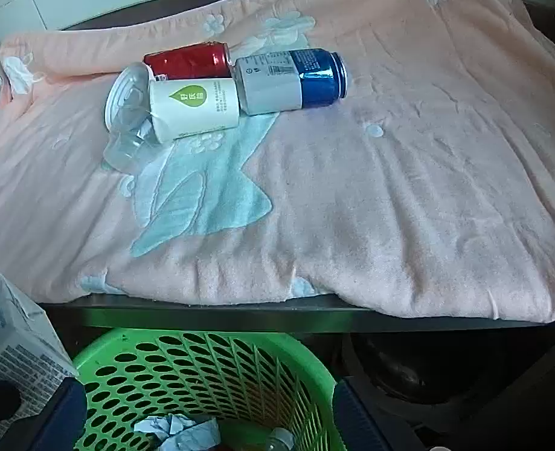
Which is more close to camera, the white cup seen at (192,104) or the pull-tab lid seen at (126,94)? The white cup, by the look of it.
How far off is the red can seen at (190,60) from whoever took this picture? 426 millimeters, roughly.
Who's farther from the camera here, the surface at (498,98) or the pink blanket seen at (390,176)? The surface at (498,98) is the farther one.
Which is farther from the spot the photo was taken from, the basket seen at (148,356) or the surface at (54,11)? The surface at (54,11) is deeper.
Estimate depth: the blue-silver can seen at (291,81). I'd say 359 millimeters.
